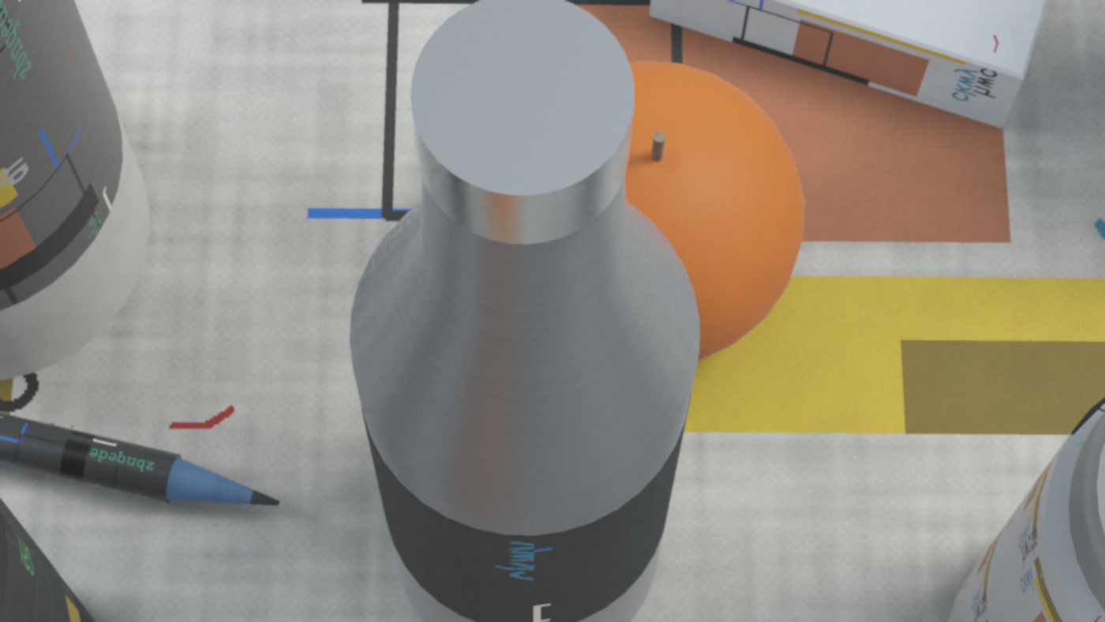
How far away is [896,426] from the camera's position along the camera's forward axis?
53.9 centimetres

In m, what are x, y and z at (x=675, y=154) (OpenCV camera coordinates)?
(0.026, -0.033, 0.493)

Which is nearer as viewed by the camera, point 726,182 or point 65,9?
point 65,9

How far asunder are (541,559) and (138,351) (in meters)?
0.155

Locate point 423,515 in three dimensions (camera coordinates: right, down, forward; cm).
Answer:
(-2.3, 3.7, 42.1)

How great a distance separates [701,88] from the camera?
1.657 feet

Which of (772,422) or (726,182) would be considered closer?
(726,182)

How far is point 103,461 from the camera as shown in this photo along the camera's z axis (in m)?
0.523

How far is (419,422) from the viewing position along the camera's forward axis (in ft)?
1.256

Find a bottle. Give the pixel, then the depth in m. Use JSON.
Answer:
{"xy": [524, 331], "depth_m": 0.354}

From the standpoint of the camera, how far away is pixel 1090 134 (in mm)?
565

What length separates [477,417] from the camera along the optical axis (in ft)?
1.227

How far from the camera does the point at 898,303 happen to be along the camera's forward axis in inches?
21.64

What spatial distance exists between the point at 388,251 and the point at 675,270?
1.90 inches

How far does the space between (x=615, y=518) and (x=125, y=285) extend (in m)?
0.173

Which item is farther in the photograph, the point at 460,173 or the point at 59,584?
the point at 59,584

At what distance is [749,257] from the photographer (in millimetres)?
497

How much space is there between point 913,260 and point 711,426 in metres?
0.064
